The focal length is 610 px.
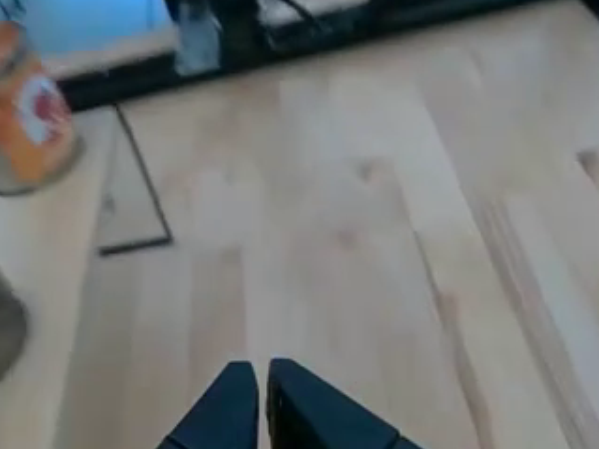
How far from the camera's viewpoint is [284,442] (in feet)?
0.29

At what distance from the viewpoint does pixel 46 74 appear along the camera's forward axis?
0.37 meters

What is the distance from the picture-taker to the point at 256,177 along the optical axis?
1.953ft

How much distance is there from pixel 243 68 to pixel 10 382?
53.8 cm

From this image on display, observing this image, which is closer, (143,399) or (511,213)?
(143,399)

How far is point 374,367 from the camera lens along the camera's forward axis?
425 millimetres

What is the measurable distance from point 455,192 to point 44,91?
0.34m

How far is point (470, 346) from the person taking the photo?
1.407 ft

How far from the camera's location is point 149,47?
807mm

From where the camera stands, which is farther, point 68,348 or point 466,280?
point 466,280

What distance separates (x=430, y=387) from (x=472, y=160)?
0.761ft

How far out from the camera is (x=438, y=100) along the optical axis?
636mm

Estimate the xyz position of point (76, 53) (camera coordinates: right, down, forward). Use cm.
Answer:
(-31.7, -24.3, 84.1)

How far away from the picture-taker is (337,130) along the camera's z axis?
0.63 m

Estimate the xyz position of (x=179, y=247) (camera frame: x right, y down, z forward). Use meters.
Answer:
(-0.109, 0.020, 0.542)

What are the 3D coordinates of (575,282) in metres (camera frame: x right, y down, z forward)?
(0.188, 0.042, 0.456)

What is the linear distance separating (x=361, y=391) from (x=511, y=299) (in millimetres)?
126

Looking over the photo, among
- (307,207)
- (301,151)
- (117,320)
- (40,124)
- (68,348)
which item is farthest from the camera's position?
(301,151)

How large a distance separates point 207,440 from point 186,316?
0.42 metres

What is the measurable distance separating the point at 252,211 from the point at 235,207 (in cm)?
1.8

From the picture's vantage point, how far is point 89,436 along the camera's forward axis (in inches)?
16.19

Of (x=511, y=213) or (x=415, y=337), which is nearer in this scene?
(x=415, y=337)

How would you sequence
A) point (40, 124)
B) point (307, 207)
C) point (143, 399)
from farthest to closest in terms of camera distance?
point (307, 207)
point (143, 399)
point (40, 124)
